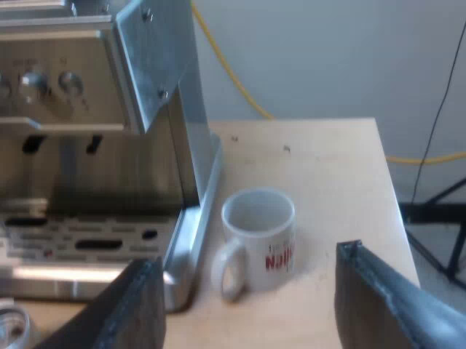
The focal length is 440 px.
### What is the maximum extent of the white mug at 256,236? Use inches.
Roughly 5 in.

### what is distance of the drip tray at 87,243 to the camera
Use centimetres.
Depth: 53 cm.

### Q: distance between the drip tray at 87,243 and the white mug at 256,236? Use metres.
About 0.21 m, straight-line.

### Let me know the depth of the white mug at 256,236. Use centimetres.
That's 46 cm.

